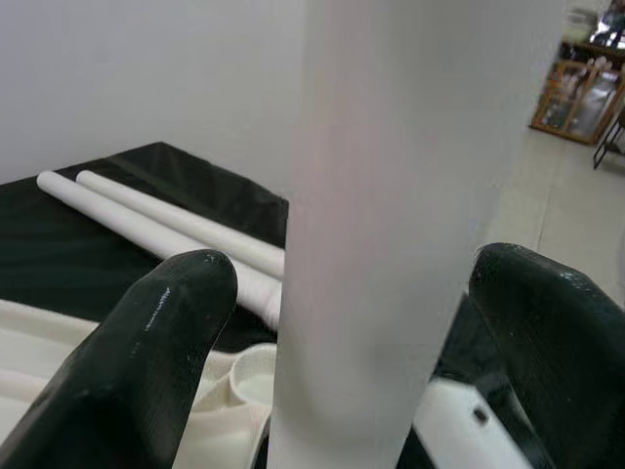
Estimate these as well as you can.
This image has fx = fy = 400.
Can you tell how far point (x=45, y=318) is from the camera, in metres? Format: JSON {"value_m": 0.350}
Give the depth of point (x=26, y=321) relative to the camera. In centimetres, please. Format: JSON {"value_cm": 35.2}
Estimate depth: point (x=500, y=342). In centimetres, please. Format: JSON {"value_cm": 8.8}
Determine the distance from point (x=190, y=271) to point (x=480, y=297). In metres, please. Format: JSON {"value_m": 0.064}
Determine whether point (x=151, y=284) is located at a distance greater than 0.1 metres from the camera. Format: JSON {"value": false}
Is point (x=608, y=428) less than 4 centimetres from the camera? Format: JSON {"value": false}
